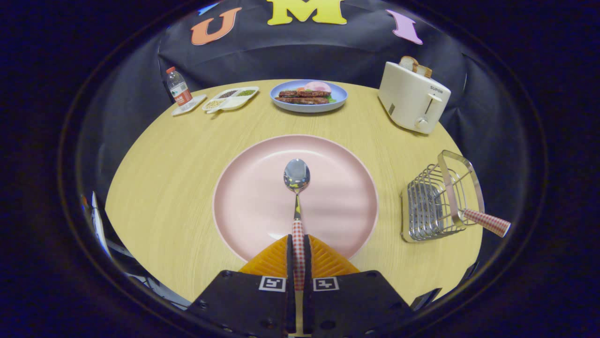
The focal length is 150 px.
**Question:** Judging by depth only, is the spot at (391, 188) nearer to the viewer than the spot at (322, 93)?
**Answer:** yes

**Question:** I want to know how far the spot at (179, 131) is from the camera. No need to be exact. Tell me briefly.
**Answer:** Around 0.29 metres.

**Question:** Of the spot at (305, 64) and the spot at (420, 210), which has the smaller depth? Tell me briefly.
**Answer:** The spot at (420, 210) is nearer.

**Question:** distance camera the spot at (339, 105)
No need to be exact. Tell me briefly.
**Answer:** 0.30 metres, roughly.

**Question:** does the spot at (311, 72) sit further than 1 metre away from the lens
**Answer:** no

